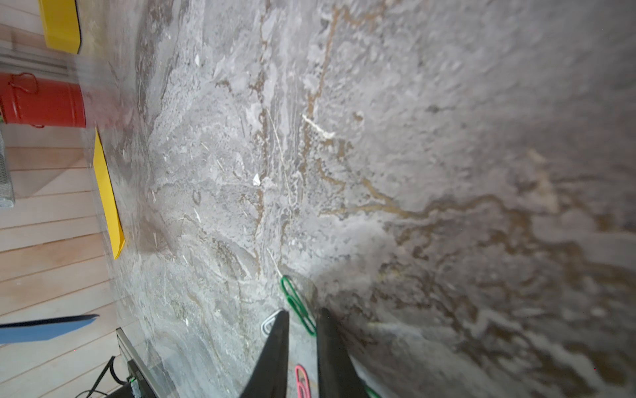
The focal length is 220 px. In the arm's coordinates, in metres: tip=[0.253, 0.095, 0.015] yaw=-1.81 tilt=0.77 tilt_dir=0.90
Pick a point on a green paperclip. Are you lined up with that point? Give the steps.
Green paperclip: at (298, 304)
Going straight down, the gripper lands at: (317, 314)
Offset right in the image ≈ -0.010 m
Offset up in the image ≈ 0.001 m
Image right, in the arm's axes = (cos(yaw), sin(yaw)) = (cos(-1.81), sin(-1.81)) = (-0.237, -0.972)
Image up, in the arm's axes = (-sin(yaw), cos(yaw)) = (0.972, -0.237)
Move = offset right × image right + offset up × image up = -0.010 × (-0.237, -0.972) + 0.001 × (0.972, -0.237) = (0.003, 0.009) m
New position = tip + move = (0.253, 0.095) + (0.003, 0.009) = (0.256, 0.104) m
Distance to move = √(0.003² + 0.009²) = 0.009 m
Lined up (within 0.02 m)? 0.009 < 0.02, so yes
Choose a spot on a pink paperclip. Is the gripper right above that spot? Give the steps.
Pink paperclip: at (302, 378)
Going straight down, the gripper lands at: (317, 314)
Offset right in the image ≈ -0.009 m
Offset up in the image ≈ -0.038 m
Image right, in the arm's axes = (cos(yaw), sin(yaw)) = (cos(-1.81), sin(-1.81)) = (-0.237, -0.972)
Image up, in the arm's axes = (-sin(yaw), cos(yaw)) = (0.972, -0.237)
Move = offset right × image right + offset up × image up = -0.009 × (-0.237, -0.972) + (-0.038) × (0.972, -0.237) = (-0.035, 0.018) m
New position = tip + move = (0.253, 0.095) + (-0.035, 0.018) = (0.218, 0.113) m
Distance to move = √((-0.035)² + 0.018²) = 0.039 m
Lined up (within 0.02 m)? 0.039 ≥ 0.02, so no
